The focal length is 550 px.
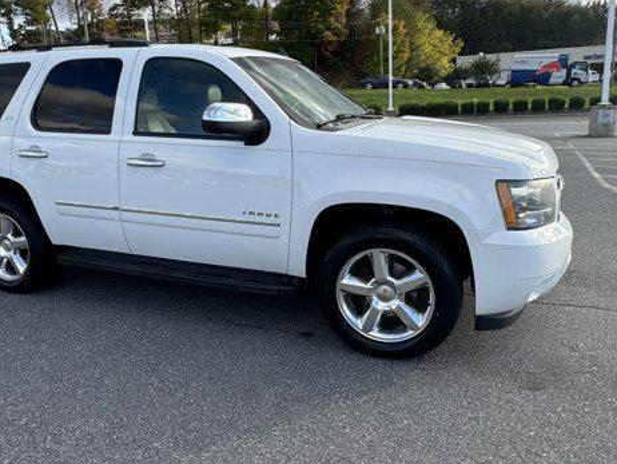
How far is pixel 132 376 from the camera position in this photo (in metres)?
3.29

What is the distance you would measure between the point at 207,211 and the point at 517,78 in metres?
69.5

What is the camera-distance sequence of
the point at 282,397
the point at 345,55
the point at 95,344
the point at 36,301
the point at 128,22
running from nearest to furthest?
the point at 282,397, the point at 95,344, the point at 36,301, the point at 128,22, the point at 345,55

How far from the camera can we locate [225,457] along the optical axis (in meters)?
2.58

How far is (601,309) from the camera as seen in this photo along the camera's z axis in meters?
4.20

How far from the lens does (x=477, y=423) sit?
9.41ft

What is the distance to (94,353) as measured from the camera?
357cm

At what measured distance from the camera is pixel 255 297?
4.54 m

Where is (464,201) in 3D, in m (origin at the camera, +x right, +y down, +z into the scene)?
(0.86, -0.17, 3.11)

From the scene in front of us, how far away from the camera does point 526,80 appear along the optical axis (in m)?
65.1

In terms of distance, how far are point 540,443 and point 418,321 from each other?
0.93m

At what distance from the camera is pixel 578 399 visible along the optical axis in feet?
10.1

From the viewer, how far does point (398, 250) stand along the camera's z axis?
333 cm

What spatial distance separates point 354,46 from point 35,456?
70818 mm

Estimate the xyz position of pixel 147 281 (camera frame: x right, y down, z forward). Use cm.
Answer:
(-146, 44, 491)

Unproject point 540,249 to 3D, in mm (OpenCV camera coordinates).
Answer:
(1274, 93, 3126)

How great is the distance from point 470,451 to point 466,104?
1083 inches

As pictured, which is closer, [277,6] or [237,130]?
[237,130]

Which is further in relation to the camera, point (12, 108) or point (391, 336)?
point (12, 108)

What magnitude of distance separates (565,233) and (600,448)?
4.02 feet

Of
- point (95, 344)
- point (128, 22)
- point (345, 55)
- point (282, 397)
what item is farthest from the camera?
point (345, 55)

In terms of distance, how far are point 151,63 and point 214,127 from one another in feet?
3.37

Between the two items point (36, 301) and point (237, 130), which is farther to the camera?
point (36, 301)
